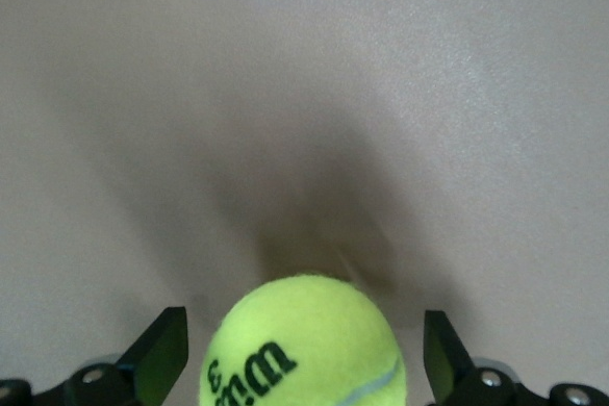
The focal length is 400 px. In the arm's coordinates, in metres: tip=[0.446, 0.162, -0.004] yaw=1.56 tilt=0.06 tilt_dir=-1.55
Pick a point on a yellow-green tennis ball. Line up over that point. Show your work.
Yellow-green tennis ball: at (304, 351)
Where the gripper would land: (309, 320)
Error right in the picture ≈ 0.005 m
Error up in the picture ≈ 0.015 m (measured parallel to the ground, though from here the point appears below the landing spot)
Picture right, in the arm's axes = (cos(yaw), sin(yaw)) = (cos(1.56), sin(1.56)) = (0.011, 1.000)
Picture up, in the arm's axes = (-sin(yaw), cos(yaw)) = (-1.000, 0.011)
Move = error right · picture right + error up · picture up = 0.005 · (0.011, 1.000) + 0.015 · (-1.000, 0.011) = (-0.015, 0.005) m
Goal = tip + move = (0.446, 0.162) + (-0.015, 0.005) = (0.431, 0.167) m
Length of the move = √((-0.015)² + 0.005²) = 0.016 m
Lined up before moving (within 0.02 m)? 0.016 < 0.02, so yes
